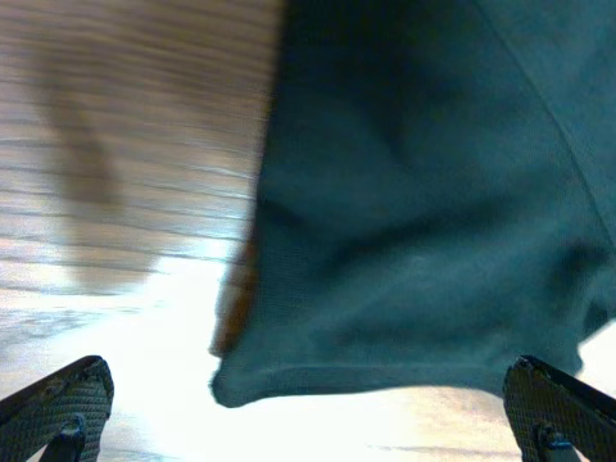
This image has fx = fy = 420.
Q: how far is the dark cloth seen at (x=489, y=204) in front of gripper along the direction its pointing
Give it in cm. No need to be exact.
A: 8 cm in the pointing direction.
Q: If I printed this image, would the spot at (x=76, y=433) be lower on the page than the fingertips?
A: Yes.
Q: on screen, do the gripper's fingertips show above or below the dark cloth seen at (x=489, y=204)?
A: In the image, the gripper's fingertips are below the dark cloth seen at (x=489, y=204).
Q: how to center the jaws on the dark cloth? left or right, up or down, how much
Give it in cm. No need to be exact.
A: 7 cm right and 1 cm up should do it.
